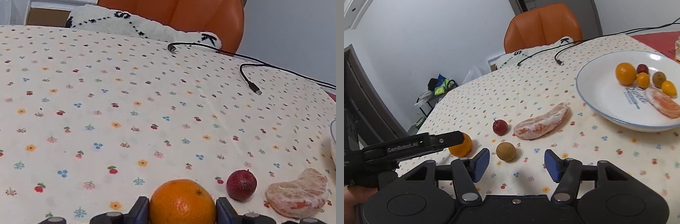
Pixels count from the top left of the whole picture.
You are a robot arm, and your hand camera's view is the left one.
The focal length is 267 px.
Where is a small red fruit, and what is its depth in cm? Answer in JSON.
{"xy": [241, 185], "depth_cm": 20.5}
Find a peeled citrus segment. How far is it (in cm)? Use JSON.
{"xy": [298, 198], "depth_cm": 20.8}
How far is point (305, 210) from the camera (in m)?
0.206
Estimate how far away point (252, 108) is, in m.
0.360
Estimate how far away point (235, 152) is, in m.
0.261
